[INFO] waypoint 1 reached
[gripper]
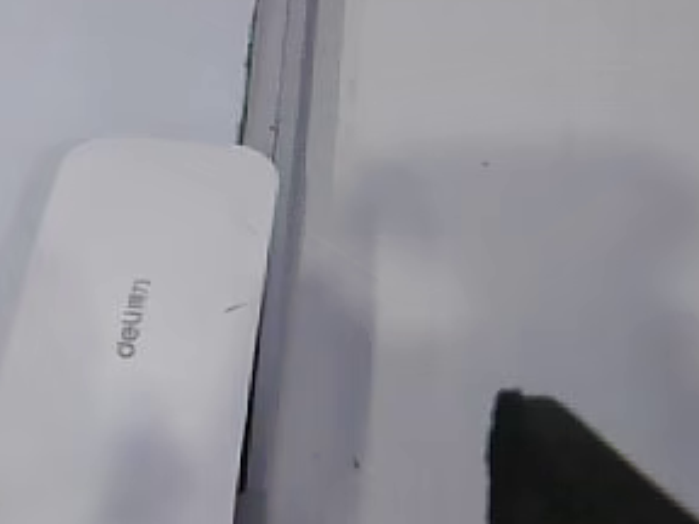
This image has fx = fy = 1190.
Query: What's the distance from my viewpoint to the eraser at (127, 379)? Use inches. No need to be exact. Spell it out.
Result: Eleven inches.
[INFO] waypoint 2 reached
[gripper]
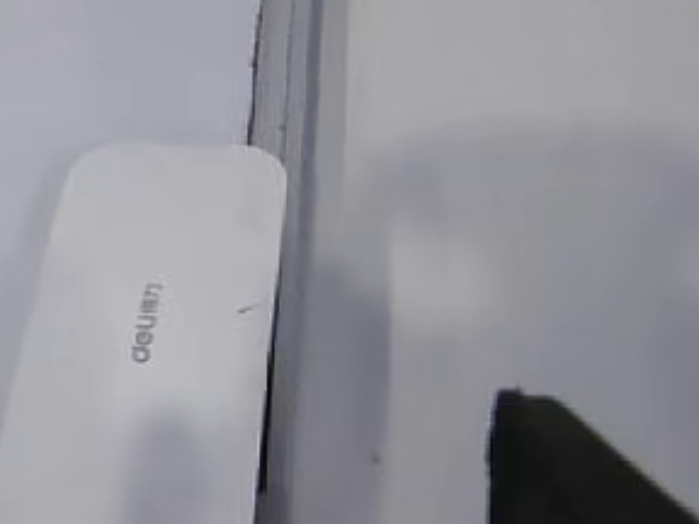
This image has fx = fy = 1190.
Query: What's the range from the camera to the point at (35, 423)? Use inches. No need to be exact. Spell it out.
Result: Eleven inches.
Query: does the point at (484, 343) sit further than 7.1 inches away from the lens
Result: Yes.
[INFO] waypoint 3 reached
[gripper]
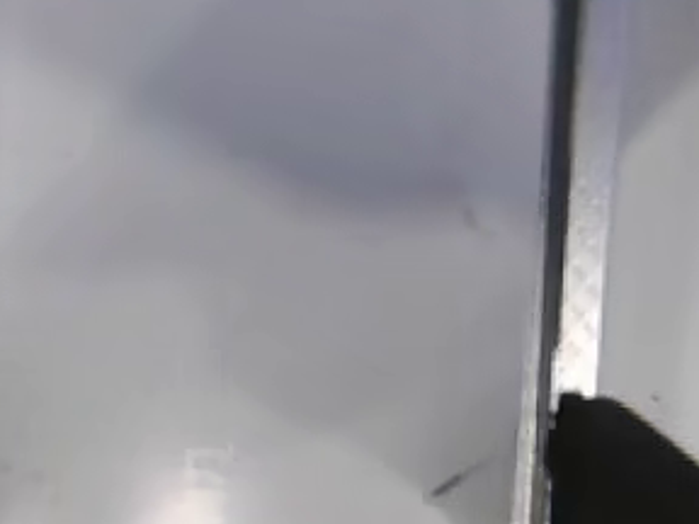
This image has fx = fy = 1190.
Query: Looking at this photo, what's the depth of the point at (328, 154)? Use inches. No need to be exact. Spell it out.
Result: Four inches.
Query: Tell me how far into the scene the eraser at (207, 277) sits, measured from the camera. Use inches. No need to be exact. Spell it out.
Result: Four inches.
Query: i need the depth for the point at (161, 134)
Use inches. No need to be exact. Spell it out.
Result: Four inches.
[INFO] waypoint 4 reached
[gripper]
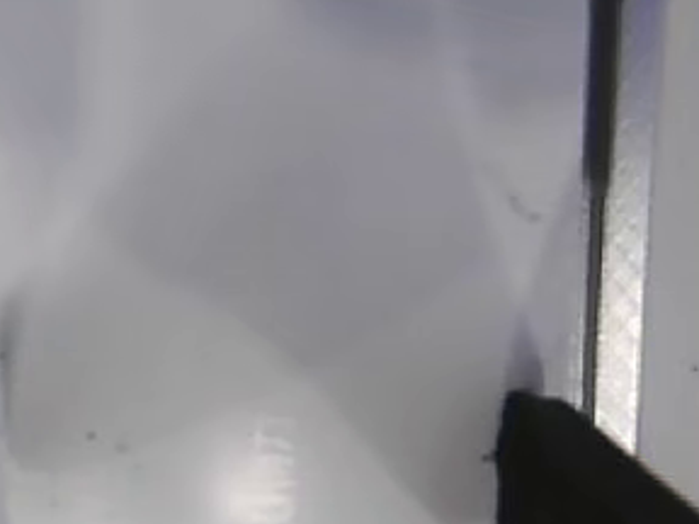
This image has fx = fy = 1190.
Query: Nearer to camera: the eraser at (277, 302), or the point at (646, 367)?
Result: The eraser at (277, 302).
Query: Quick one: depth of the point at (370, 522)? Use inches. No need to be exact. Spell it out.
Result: Five inches.
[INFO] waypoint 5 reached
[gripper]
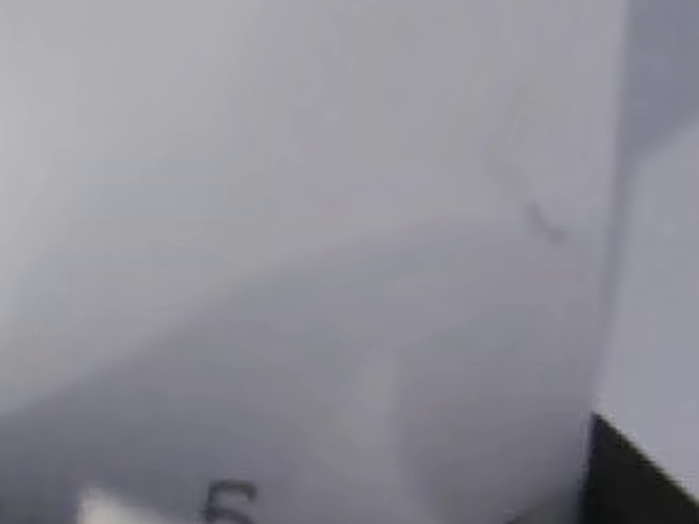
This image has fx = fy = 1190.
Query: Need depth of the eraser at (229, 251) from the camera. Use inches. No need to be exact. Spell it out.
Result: Four inches.
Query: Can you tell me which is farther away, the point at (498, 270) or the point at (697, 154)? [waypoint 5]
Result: The point at (697, 154).
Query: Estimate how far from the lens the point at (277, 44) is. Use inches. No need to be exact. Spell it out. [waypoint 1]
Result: Fifteen inches.
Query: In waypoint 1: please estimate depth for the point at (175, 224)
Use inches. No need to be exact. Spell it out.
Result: Twelve inches.
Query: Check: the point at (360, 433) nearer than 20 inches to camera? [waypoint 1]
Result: Yes.
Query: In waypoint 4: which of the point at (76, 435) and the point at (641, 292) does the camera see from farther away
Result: The point at (641, 292).
